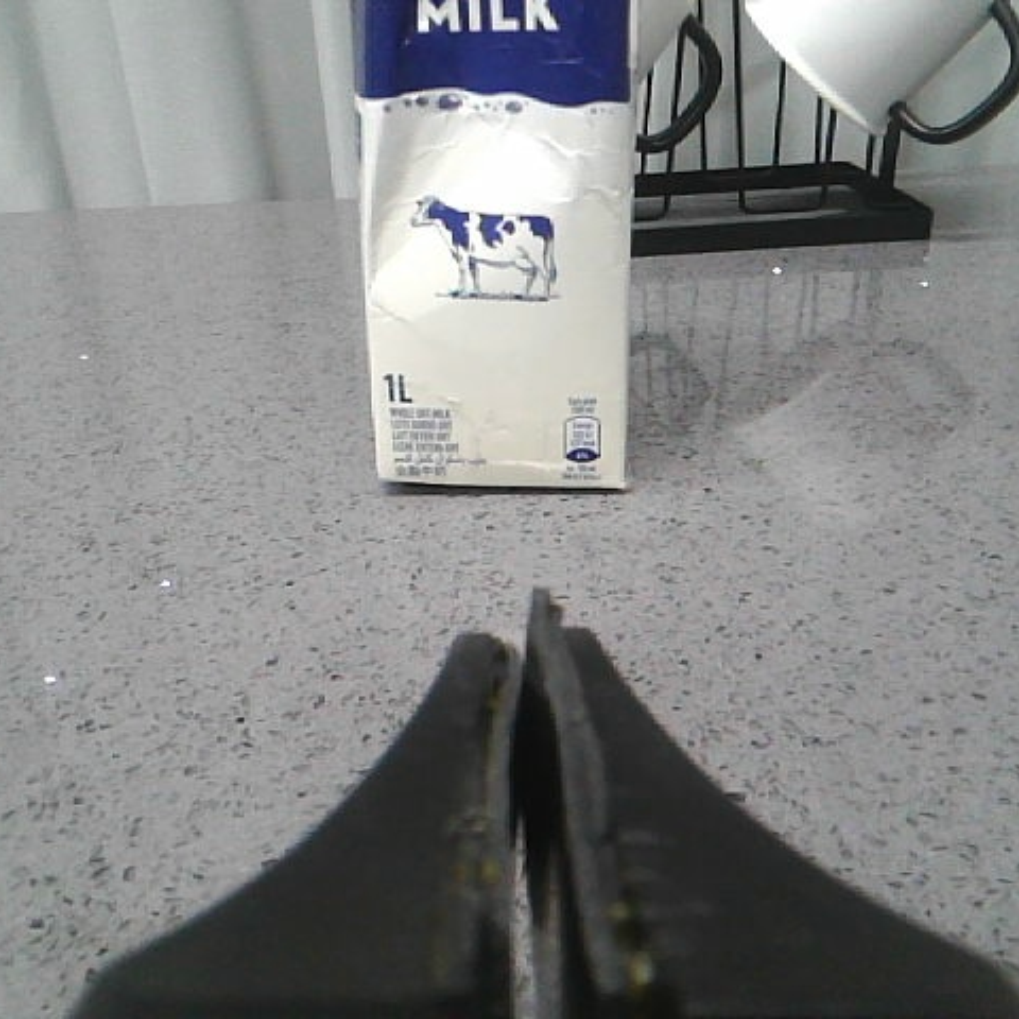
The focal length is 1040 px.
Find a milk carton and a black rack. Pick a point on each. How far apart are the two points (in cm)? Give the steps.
Milk carton: pixel (495, 100), depth ≈ 26.1 cm
Black rack: pixel (758, 221), depth ≈ 53.3 cm
Offset in the image plane ≈ 13.3 cm
Depth offset = 53.3 - 26.1 = 27.2 cm
Straight-line distance = √(offset in the image plane² + depth offset²) = √(13.3² + 27.2²) = 30.3 cm
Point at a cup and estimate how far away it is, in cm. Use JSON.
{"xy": [867, 54], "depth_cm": 47.1}
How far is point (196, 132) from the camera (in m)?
0.670
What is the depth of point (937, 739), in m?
0.211
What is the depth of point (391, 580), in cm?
27.3
